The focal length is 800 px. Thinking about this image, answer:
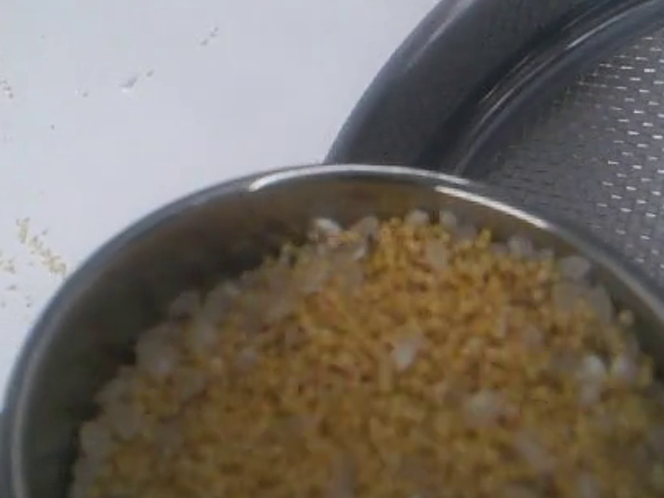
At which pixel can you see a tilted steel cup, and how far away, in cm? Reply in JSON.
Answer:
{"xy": [36, 392], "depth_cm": 8.5}

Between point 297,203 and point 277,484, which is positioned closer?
point 277,484

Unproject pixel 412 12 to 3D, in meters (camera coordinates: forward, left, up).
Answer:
(0.221, -0.022, 0.066)

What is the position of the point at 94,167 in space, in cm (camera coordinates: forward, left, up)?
(27.2, 8.0, 2.7)

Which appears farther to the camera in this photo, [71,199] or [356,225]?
[71,199]

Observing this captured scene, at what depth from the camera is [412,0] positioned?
222 mm

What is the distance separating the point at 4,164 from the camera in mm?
292

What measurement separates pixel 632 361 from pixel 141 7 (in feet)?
0.749

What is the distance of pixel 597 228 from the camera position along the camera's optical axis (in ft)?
0.582

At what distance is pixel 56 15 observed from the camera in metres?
0.293

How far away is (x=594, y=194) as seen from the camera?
17.9cm

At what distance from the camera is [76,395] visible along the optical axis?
0.092 meters

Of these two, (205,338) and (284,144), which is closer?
(205,338)

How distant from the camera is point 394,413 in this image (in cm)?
8.8

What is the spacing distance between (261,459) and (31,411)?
0.024m

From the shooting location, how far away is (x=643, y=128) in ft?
0.579

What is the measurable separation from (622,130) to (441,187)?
9.3 centimetres

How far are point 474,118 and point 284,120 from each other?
2.65 inches
